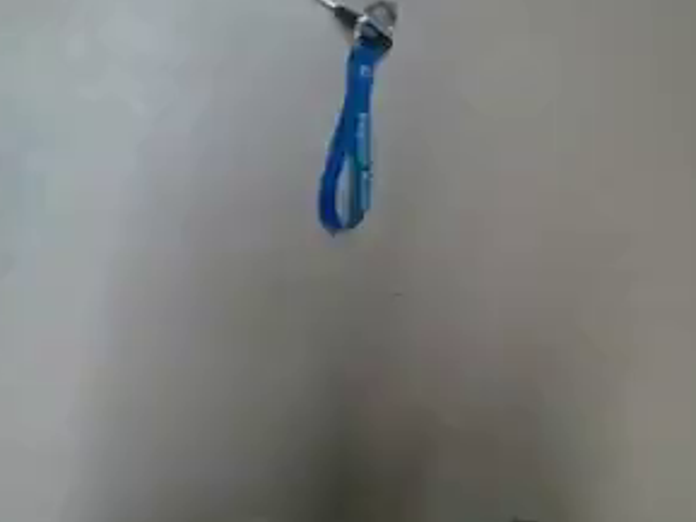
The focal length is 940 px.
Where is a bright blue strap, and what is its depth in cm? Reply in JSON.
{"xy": [350, 138], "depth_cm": 48.9}
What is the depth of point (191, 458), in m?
0.503
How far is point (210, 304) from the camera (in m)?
0.493
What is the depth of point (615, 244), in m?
0.516
